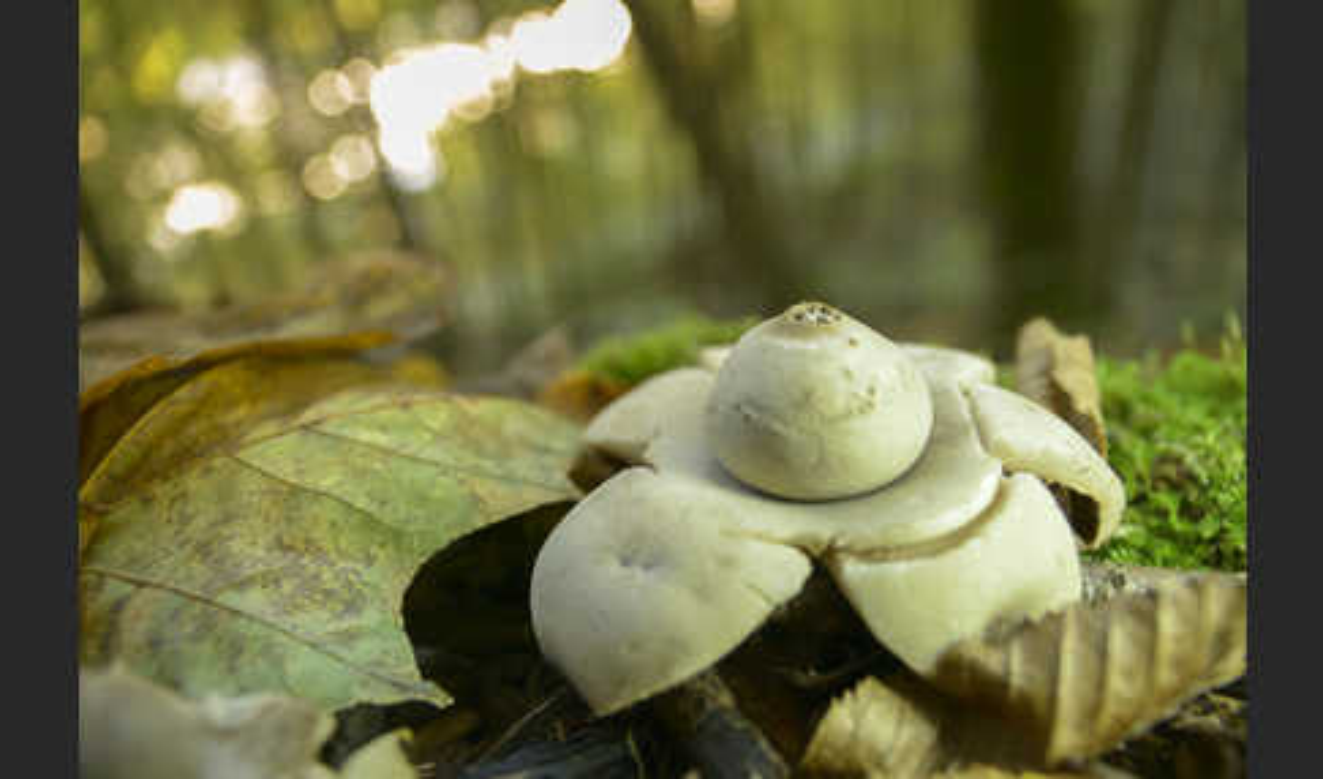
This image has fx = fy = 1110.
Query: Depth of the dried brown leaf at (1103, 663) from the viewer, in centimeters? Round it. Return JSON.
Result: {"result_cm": 14}
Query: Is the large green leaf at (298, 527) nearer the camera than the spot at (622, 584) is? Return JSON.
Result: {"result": false}
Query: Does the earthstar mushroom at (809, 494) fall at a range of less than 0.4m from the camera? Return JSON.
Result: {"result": true}
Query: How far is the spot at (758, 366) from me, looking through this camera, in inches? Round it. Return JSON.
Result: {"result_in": 6}
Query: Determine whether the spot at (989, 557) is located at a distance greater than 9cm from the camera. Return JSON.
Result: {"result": true}
